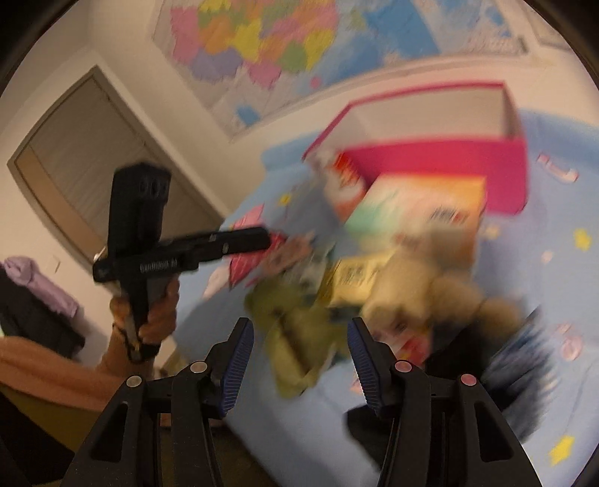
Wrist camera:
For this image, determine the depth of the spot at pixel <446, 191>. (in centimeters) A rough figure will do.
Looks like 17 centimeters.

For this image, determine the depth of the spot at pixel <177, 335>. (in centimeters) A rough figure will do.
Looks like 37 centimeters.

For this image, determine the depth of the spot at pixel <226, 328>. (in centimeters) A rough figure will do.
Looks like 31 centimeters.

